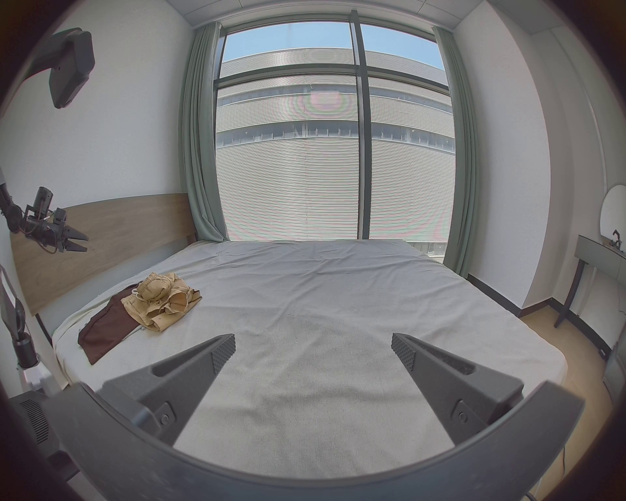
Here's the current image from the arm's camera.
1. If I'm looking through this camera, how far away is pixel x=257, y=232? Answer in centimetres.
156 cm
2. Depth to pixel x=336, y=200, please. Answer in centimetres.
152 cm
3. Find the depth of pixel x=292, y=100. Answer in centimetres.
124 cm
4. Along the viewing direction, how far away is pixel x=351, y=197? Answer in centimetres.
152 cm
